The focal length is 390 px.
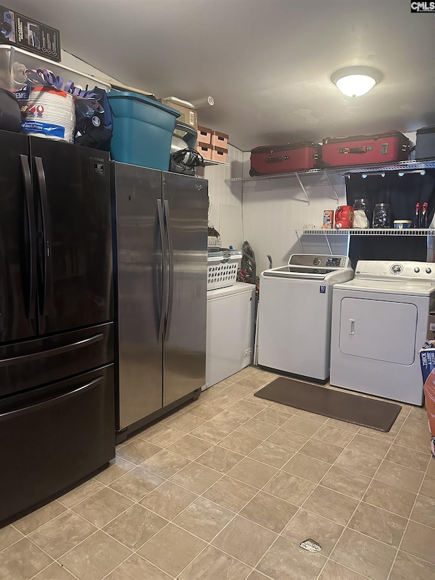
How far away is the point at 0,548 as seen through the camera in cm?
160

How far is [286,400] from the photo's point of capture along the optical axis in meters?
3.10

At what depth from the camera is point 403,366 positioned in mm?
3023

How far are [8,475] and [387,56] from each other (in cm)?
306

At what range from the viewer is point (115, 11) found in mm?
2125

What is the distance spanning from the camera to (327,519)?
1802 mm

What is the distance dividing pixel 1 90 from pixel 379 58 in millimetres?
2185

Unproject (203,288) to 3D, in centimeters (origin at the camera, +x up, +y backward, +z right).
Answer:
(1, -291, -10)

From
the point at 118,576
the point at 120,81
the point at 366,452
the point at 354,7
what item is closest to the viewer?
the point at 118,576

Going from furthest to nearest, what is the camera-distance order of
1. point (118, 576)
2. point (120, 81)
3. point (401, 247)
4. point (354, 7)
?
point (401, 247) > point (120, 81) > point (354, 7) > point (118, 576)

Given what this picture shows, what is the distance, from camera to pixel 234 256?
139 inches

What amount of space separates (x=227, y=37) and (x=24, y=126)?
133 cm

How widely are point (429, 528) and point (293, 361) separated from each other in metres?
1.86

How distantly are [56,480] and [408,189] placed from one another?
3633 mm

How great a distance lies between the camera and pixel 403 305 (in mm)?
2973

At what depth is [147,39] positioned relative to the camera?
2.38 m

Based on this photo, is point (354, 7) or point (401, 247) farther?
point (401, 247)

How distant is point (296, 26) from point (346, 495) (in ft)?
8.30

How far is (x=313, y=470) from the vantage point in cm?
218

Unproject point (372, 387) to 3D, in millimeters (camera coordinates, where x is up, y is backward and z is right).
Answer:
(-801, -3191, 1265)

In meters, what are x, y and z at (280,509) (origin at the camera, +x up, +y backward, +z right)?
(-1.05, -1.87, 0.30)

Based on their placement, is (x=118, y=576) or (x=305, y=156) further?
(x=305, y=156)

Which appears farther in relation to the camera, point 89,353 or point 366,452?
point 366,452
